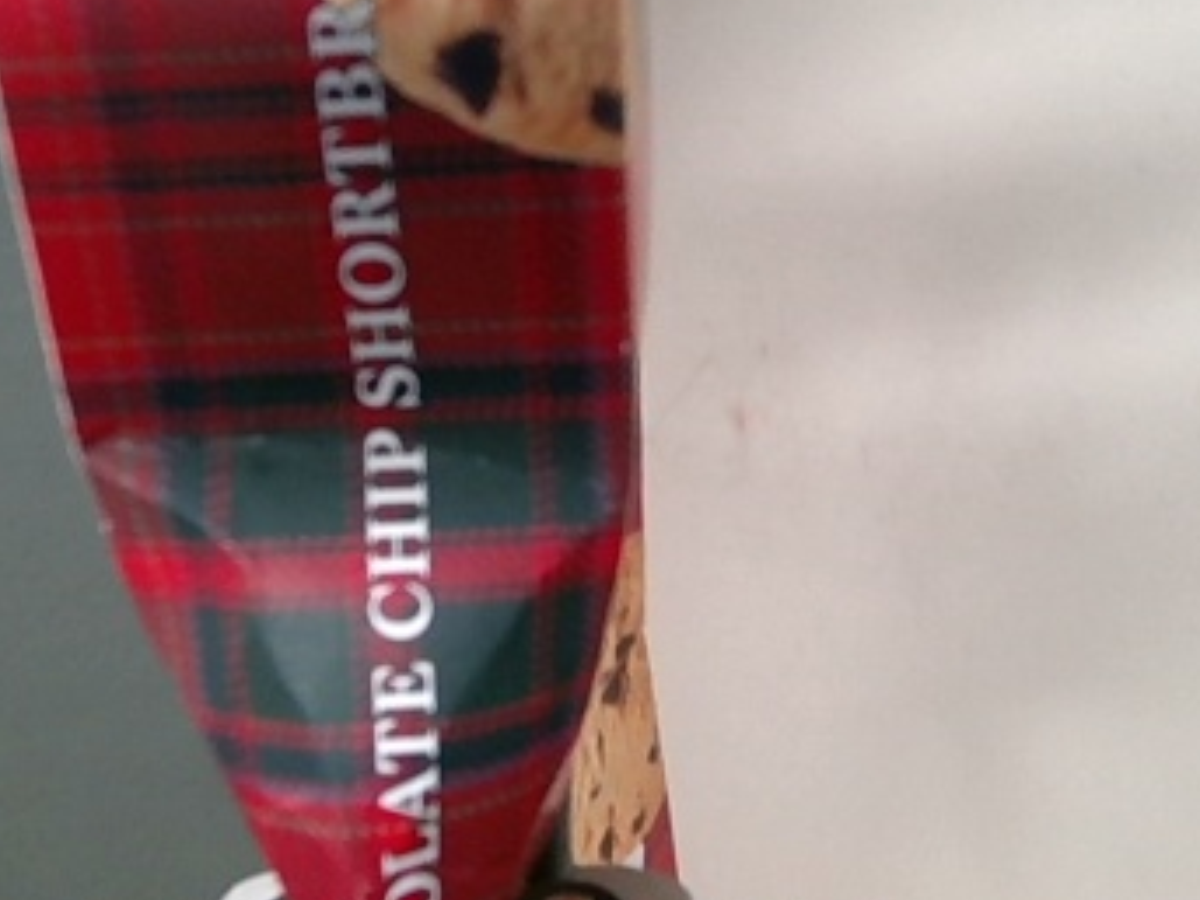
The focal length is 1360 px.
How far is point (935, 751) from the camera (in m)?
0.26
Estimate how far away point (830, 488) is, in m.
0.26
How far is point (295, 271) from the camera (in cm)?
9.0
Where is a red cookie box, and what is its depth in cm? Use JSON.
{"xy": [344, 306], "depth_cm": 9.0}
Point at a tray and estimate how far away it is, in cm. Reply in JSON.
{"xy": [1180, 372], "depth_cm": 24.2}
